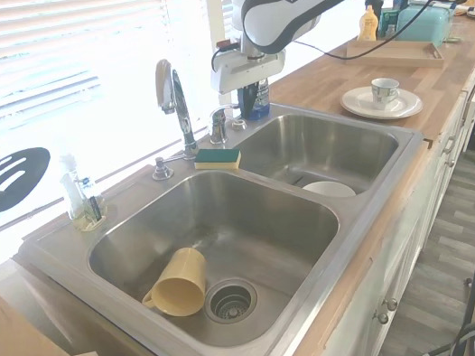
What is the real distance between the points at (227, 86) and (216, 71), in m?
0.04
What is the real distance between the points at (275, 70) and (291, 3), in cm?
28.8
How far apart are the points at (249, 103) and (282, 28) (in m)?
0.29
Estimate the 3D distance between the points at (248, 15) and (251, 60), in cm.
16.8
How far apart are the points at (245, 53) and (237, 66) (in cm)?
3.2
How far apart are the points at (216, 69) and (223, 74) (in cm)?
1.7
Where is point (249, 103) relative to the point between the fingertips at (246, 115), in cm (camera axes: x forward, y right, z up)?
-2.9, 1.2, 2.3
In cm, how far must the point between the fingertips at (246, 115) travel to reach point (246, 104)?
4.4
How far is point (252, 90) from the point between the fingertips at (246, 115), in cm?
7.1
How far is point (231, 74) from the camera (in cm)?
73.7
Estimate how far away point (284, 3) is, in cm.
55.1
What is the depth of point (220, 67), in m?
0.71
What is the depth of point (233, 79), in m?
0.75
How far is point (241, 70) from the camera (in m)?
0.75
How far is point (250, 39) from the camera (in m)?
0.60
